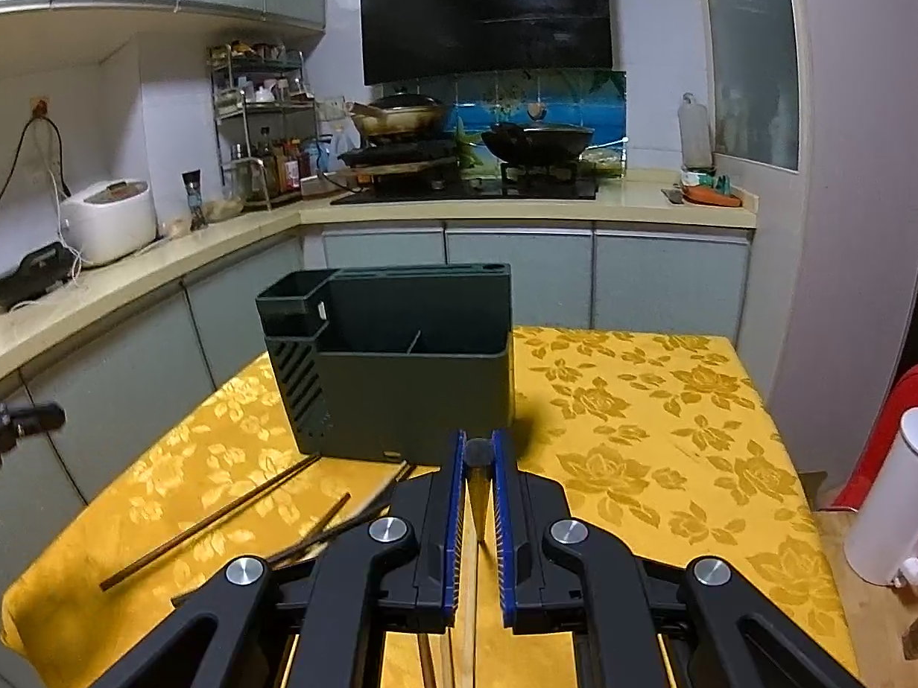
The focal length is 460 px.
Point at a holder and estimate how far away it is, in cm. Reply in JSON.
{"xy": [393, 380], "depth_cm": 36.3}
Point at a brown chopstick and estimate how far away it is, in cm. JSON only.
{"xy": [206, 522], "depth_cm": 32.5}
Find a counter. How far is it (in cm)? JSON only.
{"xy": [110, 275], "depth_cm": 77.6}
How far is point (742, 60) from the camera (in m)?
0.896
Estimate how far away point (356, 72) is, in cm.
152.6
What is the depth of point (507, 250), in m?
1.103
